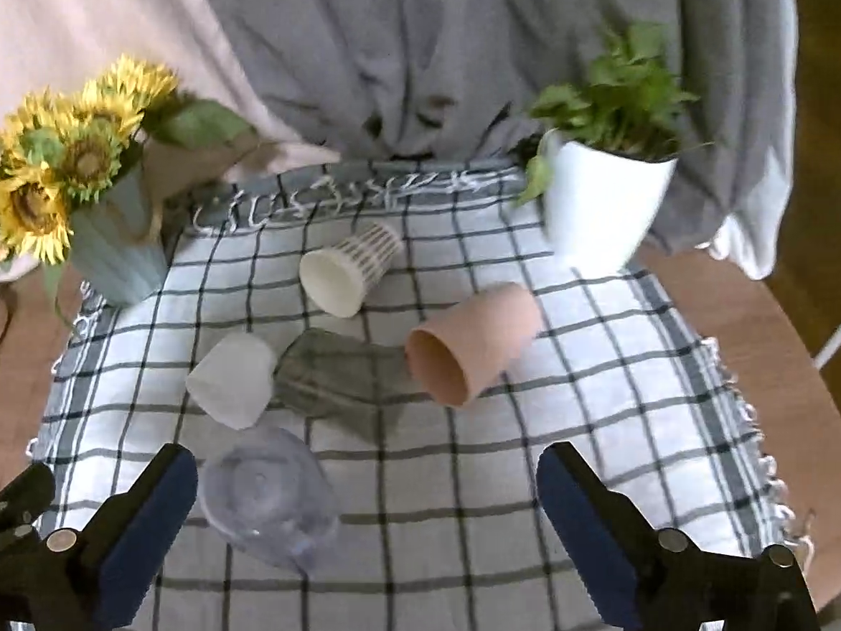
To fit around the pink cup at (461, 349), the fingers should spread 6.3 cm.
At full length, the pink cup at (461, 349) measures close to 12.1 cm.
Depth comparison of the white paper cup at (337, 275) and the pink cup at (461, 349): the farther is the white paper cup.
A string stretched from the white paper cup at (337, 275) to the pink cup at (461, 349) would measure 14.7 cm.
